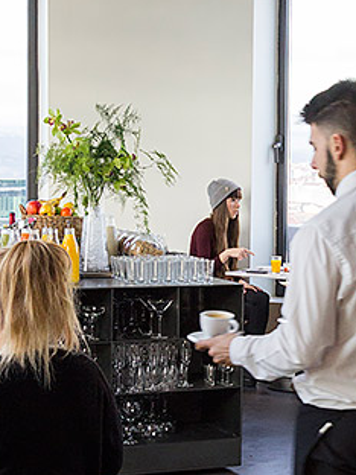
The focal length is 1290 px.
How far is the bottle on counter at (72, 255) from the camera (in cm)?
643.9
